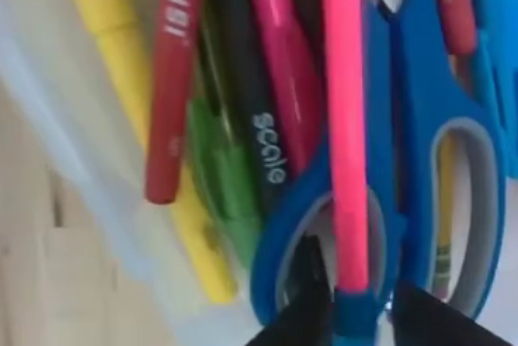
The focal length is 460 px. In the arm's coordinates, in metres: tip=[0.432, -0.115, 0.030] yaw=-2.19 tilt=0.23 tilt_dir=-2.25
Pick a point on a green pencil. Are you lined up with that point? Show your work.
Green pencil: at (219, 162)
Spot straight below the gripper: (361, 298)
Gap right in the image ≈ -0.030 m
Gap up in the image ≈ 0.029 m
Image right, in the arm's axes = (cos(yaw), sin(yaw)) = (cos(-2.19), sin(-2.19)) = (-0.580, -0.814)
Image up, in the arm's axes = (-sin(yaw), cos(yaw)) = (0.814, -0.580)
Move = gap right · image right + gap up · image up = -0.030 · (-0.580, -0.814) + 0.029 · (0.814, -0.580) = (0.041, 0.008) m
Target = tip + move = (0.432, -0.115) + (0.041, 0.008) = (0.473, -0.107) m
Distance to move = √(0.041² + 0.008²) = 0.042 m
Lined up (within 0.02 m)? 0.042 ≥ 0.02, so no
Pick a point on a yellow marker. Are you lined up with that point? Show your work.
Yellow marker: at (135, 79)
Spot straight below the gripper: (361, 298)
Gap right in the image ≈ -0.048 m
Gap up in the image ≈ 0.049 m
Image right, in the arm's axes = (cos(yaw), sin(yaw)) = (cos(-2.19), sin(-2.19)) = (-0.580, -0.814)
Image up, in the arm's axes = (-sin(yaw), cos(yaw)) = (0.814, -0.580)
Move = gap right · image right + gap up · image up = -0.048 · (-0.580, -0.814) + 0.049 · (0.814, -0.580) = (0.068, 0.011) m
Target = tip + move = (0.432, -0.115) + (0.068, 0.011) = (0.500, -0.104) m
Distance to move = √(0.068² + 0.011²) = 0.069 m
Lined up (within 0.02 m)? 0.069 ≥ 0.02, so no
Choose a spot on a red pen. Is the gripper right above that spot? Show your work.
Red pen: at (171, 62)
Spot straight below the gripper: (361, 298)
Gap right in the image ≈ -0.039 m
Gap up in the image ≈ 0.053 m
Image right, in the arm's axes = (cos(yaw), sin(yaw)) = (cos(-2.19), sin(-2.19)) = (-0.580, -0.814)
Image up, in the arm's axes = (-sin(yaw), cos(yaw)) = (0.814, -0.580)
Move = gap right · image right + gap up · image up = -0.039 · (-0.580, -0.814) + 0.053 · (0.814, -0.580) = (0.066, 0.001) m
Target = tip + move = (0.432, -0.115) + (0.066, 0.001) = (0.498, -0.114) m
Distance to move = √(0.066² + 0.001²) = 0.066 m
Lined up (within 0.02 m)? 0.066 ≥ 0.02, so no
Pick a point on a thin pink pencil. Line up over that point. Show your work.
Thin pink pencil: at (346, 132)
Spot straight below the gripper: (361, 298)
Gap right in the image ≈ -0.006 m
Gap up in the image ≈ 0.040 m
Image right, in the arm's axes = (cos(yaw), sin(yaw)) = (cos(-2.19), sin(-2.19)) = (-0.580, -0.814)
Image up, in the arm's axes = (-sin(yaw), cos(yaw)) = (0.814, -0.580)
Move = gap right · image right + gap up · image up = -0.006 · (-0.580, -0.814) + 0.040 · (0.814, -0.580) = (0.036, -0.018) m
Target = tip + move = (0.432, -0.115) + (0.036, -0.018) = (0.468, -0.133) m
Distance to move = √(0.036² + (-0.018)²) = 0.040 m
Lined up before moving (within 0.02 m)? 0.040 ≥ 0.02, so no
